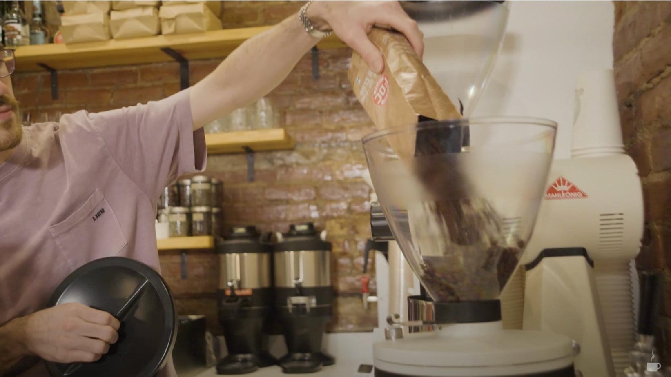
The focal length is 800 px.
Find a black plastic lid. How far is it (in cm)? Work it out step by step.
Location: (302, 239)
Edge pixels: (275, 243), (330, 242)
Span in pixels = √((330 − 275)² + (243 − 242)²) = 55 px
Actual span ≈ 20.1 cm
Depth = focal length × actual span / span in pixels = 800 × 20.1 / 55 = 292.4 cm
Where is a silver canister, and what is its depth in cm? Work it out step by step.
Location: (302, 268)
Edge pixels: (275, 269), (330, 268)
Span in pixels = √((330 − 275)² + (269 − 268)²) = 55 px
Actual span ≈ 19.9 cm
Depth = focal length × actual span / span in pixels = 800 × 19.9 / 55 = 289.5 cm
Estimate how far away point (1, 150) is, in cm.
186.8
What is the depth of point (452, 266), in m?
1.513
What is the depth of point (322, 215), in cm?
317.7
